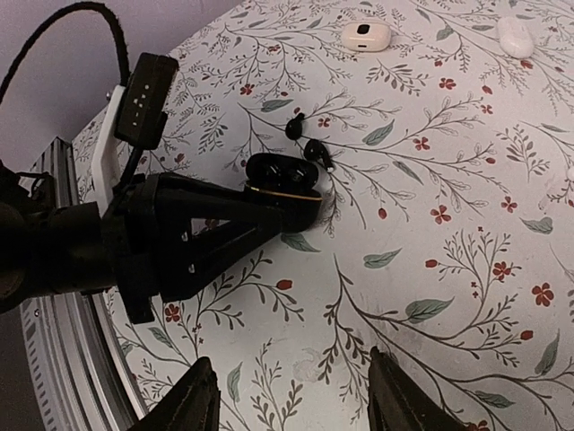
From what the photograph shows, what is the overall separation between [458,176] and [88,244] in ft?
0.819

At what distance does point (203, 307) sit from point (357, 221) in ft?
0.429

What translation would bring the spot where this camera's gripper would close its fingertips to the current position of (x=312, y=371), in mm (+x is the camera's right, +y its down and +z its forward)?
(14, 47, 83)

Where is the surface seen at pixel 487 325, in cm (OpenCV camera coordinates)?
(12.3, 6.9, 15.4)

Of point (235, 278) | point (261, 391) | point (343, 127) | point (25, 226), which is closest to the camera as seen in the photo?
point (25, 226)

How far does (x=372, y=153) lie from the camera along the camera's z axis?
0.232 m

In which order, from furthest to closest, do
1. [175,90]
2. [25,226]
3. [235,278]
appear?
[175,90]
[235,278]
[25,226]

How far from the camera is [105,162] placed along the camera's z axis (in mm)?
142

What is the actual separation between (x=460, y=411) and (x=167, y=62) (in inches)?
10.17

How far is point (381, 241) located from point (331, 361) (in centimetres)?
8.5

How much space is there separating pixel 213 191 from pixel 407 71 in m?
0.216

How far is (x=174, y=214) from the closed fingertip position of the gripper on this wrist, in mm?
102

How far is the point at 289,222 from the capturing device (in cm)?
20.2

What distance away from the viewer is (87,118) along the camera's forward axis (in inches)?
18.56

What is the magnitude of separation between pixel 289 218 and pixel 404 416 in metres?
0.150

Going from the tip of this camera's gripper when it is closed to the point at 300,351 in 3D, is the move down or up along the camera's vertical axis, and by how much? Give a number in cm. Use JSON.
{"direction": "down", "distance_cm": 3.6}

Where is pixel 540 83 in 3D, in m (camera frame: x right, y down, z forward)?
(0.245, -0.126, 0.209)

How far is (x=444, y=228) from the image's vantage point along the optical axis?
0.190m

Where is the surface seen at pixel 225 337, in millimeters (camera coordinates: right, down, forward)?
(-45, 88, 203)

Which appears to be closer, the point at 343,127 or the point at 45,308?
the point at 343,127

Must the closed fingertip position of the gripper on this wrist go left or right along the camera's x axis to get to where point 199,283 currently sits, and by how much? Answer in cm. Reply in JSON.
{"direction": "left", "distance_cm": 5.4}

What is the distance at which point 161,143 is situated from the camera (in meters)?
0.321

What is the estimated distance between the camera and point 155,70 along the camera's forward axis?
13.7 centimetres

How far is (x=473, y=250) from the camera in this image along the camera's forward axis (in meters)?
0.177

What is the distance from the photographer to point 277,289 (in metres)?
0.208

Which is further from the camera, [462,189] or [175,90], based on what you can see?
[175,90]

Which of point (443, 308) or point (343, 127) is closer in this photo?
point (443, 308)
